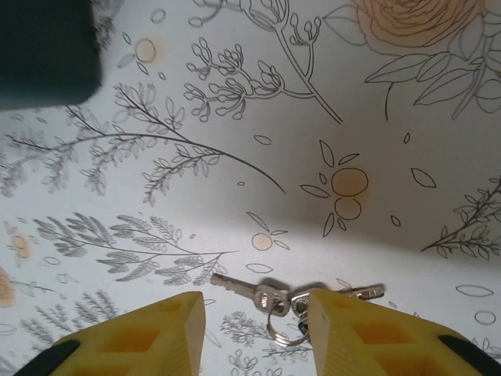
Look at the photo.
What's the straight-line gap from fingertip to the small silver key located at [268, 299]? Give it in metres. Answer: 0.041 metres
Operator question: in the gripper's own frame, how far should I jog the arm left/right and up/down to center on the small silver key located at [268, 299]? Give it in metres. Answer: right by 0.006 metres, down by 0.028 metres
